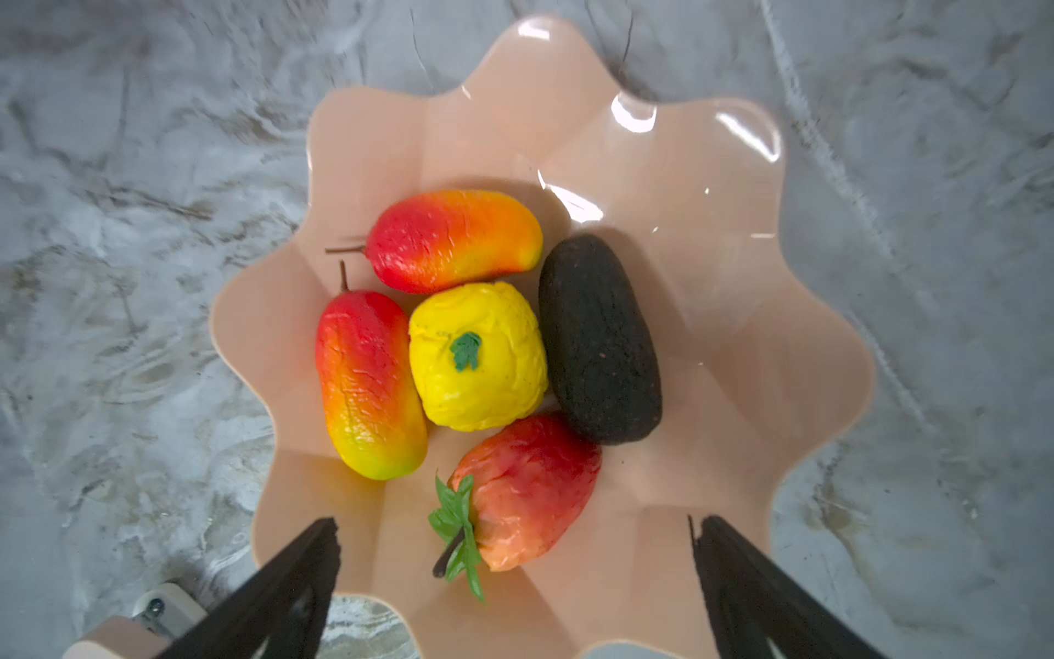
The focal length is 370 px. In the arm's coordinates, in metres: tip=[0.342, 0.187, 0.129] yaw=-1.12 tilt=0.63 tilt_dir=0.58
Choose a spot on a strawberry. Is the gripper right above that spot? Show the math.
Strawberry: pixel (527, 490)
Where the gripper would land: (534, 488)
Gap right in the picture: about -0.003 m
Gap up in the picture: about -0.001 m
Picture right, in the arm's axes = (cos(yaw), sin(yaw)) = (cos(-1.12), sin(-1.12)) = (0.436, -0.900)
Picture up, in the arm's axes = (-sin(yaw), cos(yaw)) = (0.900, 0.436)
Move = gap right * picture right + gap up * picture up = -0.003 * (0.436, -0.900) + (-0.001) * (0.900, 0.436) = (-0.002, 0.002) m
Goal = tip + move = (0.342, 0.187) + (-0.002, 0.002) = (0.340, 0.189) m
Distance to move = sqrt((-0.002)^2 + 0.002^2) = 0.003 m
Lined up (within 0.02 m)? 0.003 < 0.02, so yes
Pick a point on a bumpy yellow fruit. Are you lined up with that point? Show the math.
Bumpy yellow fruit: pixel (475, 357)
Where the gripper would land: (534, 488)
Gap right in the picture: about -0.023 m
Gap up in the picture: about 0.047 m
Picture right, in the arm's axes = (cos(yaw), sin(yaw)) = (cos(-1.12), sin(-1.12)) = (0.436, -0.900)
Picture up, in the arm's axes = (-sin(yaw), cos(yaw)) = (0.900, 0.436)
Move = gap right * picture right + gap up * picture up = -0.023 * (0.436, -0.900) + 0.047 * (0.900, 0.436) = (0.032, 0.041) m
Goal = tip + move = (0.342, 0.187) + (0.032, 0.041) = (0.374, 0.228) m
Distance to move = sqrt(0.032^2 + 0.041^2) = 0.052 m
Lined up (within 0.02 m)? 0.052 >= 0.02, so no
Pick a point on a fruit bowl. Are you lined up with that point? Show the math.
Fruit bowl: pixel (741, 400)
Where the gripper would land: (534, 488)
Gap right in the picture: about 0.090 m
Gap up in the picture: about 0.032 m
Picture right, in the arm's axes = (cos(yaw), sin(yaw)) = (cos(-1.12), sin(-1.12)) = (0.436, -0.900)
Picture up, in the arm's axes = (-sin(yaw), cos(yaw)) = (0.900, 0.436)
Move = gap right * picture right + gap up * picture up = 0.090 * (0.436, -0.900) + 0.032 * (0.900, 0.436) = (0.068, -0.067) m
Goal = tip + move = (0.342, 0.187) + (0.068, -0.067) = (0.410, 0.120) m
Distance to move = sqrt(0.068^2 + (-0.067)^2) = 0.095 m
Lined up (within 0.02 m)? 0.095 >= 0.02, so no
